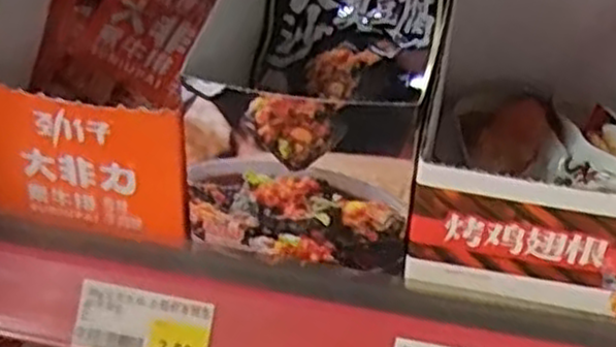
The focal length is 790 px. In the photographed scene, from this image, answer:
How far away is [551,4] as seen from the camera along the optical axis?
1.380 feet

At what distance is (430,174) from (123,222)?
14.1 cm

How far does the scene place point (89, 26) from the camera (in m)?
0.392

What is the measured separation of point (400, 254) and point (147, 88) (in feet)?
0.502

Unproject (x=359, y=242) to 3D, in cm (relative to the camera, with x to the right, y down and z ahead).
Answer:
(2.2, 2.9, 33.3)

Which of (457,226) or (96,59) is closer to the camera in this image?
(457,226)

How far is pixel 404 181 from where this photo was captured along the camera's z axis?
1.034 feet

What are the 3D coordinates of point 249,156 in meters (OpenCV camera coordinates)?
(-0.023, -0.007, 0.320)

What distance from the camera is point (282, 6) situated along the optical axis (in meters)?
0.396

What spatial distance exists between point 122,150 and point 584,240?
0.194m

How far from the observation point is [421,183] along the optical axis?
31.3 cm

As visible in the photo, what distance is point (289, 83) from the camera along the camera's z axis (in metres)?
0.386

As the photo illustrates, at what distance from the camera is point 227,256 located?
13.90 inches

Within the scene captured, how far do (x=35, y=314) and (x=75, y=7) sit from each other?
0.147 metres

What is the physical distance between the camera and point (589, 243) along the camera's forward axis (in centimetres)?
31.0

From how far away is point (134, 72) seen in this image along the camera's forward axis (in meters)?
0.393

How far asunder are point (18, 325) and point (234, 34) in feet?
0.532

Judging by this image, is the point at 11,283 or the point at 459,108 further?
the point at 459,108

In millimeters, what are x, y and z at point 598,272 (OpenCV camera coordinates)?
(120, 41, 316)

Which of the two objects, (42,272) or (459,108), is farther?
(459,108)

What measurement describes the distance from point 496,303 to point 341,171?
91 mm

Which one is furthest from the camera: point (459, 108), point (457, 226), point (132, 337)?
point (459, 108)

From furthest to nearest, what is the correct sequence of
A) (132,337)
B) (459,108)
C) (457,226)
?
(459,108)
(132,337)
(457,226)
